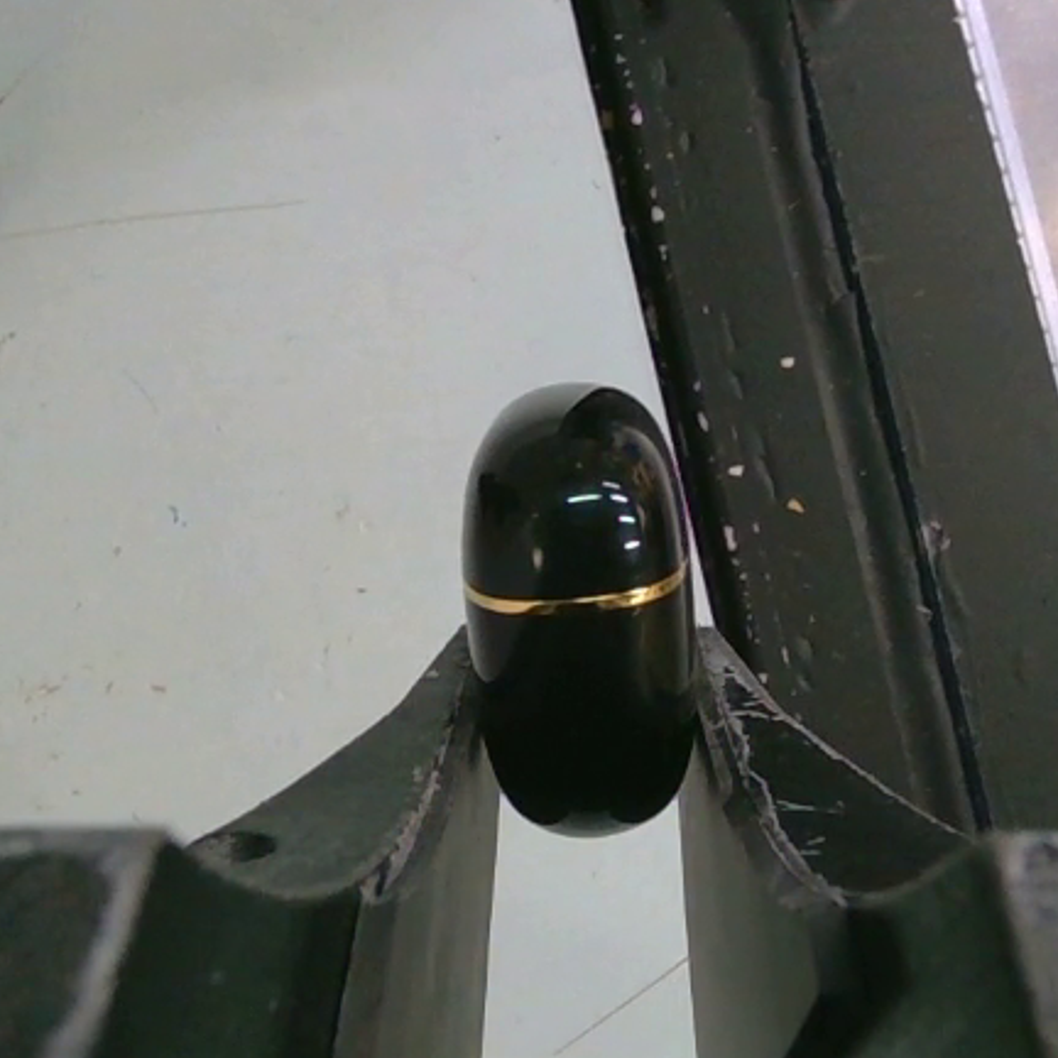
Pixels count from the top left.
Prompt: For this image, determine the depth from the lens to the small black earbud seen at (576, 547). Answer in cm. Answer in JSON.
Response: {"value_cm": 9.7}

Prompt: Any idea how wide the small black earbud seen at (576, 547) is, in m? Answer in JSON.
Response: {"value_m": 0.021}

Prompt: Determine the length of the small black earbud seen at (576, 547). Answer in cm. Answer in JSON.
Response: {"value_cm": 4.6}

